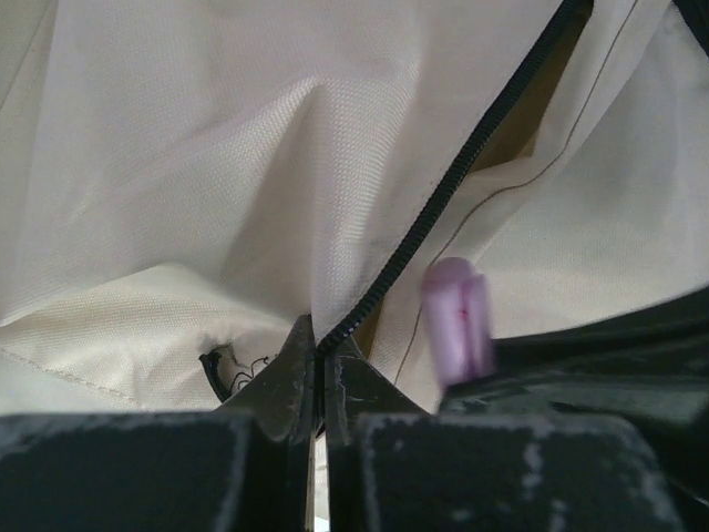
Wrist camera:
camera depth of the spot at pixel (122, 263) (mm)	177
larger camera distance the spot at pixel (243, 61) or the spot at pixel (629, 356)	spot at pixel (243, 61)
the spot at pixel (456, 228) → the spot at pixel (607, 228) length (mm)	95
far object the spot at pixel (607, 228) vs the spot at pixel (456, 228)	spot at pixel (607, 228)
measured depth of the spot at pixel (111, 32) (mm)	177
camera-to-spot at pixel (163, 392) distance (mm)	227
